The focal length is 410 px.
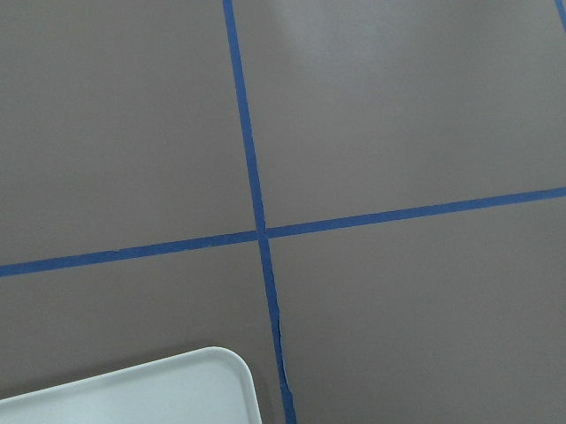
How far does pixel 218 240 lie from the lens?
386 millimetres

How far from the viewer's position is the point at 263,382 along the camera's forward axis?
363 millimetres

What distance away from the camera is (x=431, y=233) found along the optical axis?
411 millimetres

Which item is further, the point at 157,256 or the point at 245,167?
the point at 245,167

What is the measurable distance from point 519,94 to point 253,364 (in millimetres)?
406

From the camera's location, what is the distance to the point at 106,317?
1.183 feet

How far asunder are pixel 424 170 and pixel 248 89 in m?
0.199

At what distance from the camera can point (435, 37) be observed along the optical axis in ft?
1.510

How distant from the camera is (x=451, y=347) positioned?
15.34 inches

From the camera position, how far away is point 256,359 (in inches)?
14.43

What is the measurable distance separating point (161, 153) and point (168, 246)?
92mm

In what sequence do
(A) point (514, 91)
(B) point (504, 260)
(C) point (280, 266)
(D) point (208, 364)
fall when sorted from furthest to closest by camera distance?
1. (A) point (514, 91)
2. (B) point (504, 260)
3. (C) point (280, 266)
4. (D) point (208, 364)

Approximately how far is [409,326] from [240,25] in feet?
1.152

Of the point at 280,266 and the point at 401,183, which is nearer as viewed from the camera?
the point at 280,266

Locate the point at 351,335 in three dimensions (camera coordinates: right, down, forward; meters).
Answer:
(0.063, 0.112, 0.381)

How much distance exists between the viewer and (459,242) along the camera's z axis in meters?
0.413

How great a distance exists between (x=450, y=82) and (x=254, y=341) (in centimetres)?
34.3

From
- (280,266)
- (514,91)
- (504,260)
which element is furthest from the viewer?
(514,91)

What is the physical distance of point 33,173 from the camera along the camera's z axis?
0.379 meters

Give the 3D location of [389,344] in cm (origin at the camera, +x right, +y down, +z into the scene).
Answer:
(9.9, 12.1, 38.4)

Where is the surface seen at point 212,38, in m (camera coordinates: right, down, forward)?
(-0.074, -0.184, 0.429)

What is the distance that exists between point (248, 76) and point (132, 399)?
0.323m

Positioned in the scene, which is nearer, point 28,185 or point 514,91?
point 28,185
